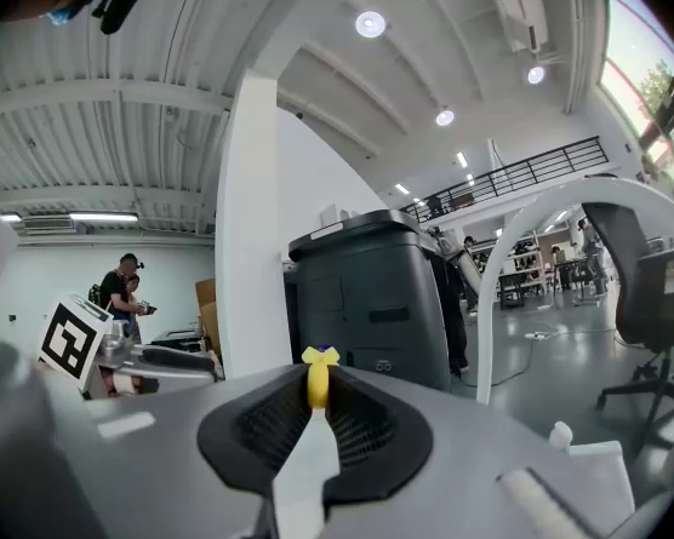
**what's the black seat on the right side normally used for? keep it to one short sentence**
it's an office chair, normally used for sitting at a desk.

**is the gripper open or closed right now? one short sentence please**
the gripper's jaws look closed, or nearly so, around a small yellow item.

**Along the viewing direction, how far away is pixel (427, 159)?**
Approximately 4.75 m.

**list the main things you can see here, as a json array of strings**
["black gripper jaws", "small yellow item", "large dark bin", "white pillar", "black-and-white square marker", "office chair", "people", "ceiling lights", "balcony railing", "window"]

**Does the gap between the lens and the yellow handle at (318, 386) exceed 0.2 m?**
no

